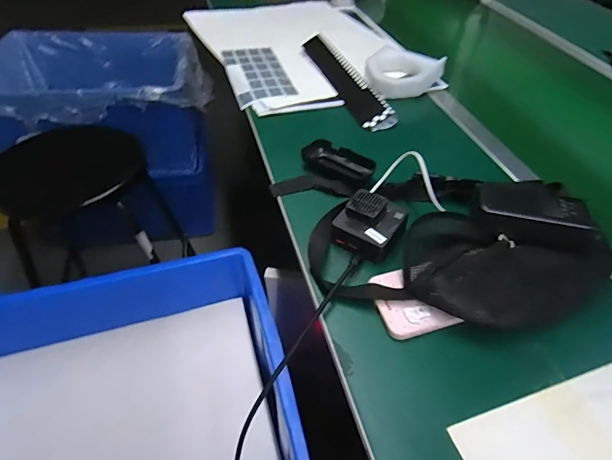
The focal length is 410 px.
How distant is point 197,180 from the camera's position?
4.593ft

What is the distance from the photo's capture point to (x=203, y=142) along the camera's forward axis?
140.5 cm

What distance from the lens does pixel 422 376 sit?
38.8 centimetres

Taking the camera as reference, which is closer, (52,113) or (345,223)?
(345,223)

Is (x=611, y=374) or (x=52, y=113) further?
(x=52, y=113)

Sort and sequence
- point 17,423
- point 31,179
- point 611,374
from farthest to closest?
point 31,179 > point 17,423 > point 611,374

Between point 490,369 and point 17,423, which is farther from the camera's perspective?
point 17,423

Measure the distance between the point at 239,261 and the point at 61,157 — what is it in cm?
45.6

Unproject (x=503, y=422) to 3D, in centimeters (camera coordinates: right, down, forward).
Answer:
(17.7, 17.1, 35.2)

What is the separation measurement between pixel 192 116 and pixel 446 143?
2.873 feet

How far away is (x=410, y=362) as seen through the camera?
398 millimetres

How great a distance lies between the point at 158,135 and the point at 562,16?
1402 millimetres

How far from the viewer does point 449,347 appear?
409 millimetres

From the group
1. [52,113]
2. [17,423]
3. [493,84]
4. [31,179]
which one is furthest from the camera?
[493,84]

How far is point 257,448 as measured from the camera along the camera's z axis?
64.5 cm

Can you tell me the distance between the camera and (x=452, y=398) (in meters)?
0.37

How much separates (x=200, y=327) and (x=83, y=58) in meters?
1.15

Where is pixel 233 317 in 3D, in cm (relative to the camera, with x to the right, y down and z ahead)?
(-13.2, 16.5, 78.1)

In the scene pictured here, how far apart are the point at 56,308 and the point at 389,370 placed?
0.58m

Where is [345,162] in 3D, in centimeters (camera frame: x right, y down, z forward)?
(6.1, -10.3, 62.5)

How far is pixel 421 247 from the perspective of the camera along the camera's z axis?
0.50 meters

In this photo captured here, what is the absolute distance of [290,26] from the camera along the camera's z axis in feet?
3.29

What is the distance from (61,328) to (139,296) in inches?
5.31
